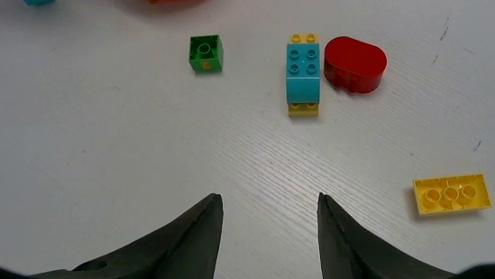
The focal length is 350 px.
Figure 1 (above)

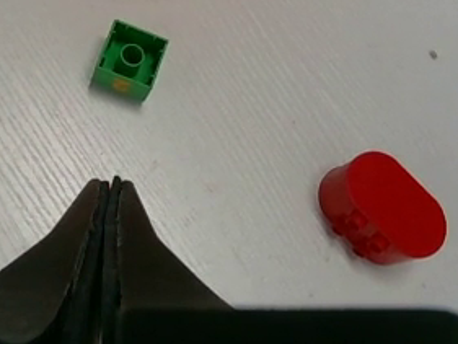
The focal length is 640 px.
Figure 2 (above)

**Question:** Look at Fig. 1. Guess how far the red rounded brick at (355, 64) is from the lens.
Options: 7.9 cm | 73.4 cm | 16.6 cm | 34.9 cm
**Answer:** 34.9 cm

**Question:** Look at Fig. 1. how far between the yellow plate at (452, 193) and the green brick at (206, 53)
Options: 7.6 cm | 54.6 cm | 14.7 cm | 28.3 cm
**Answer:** 28.3 cm

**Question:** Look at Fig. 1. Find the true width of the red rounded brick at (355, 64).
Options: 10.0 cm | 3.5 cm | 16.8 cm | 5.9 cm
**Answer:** 5.9 cm

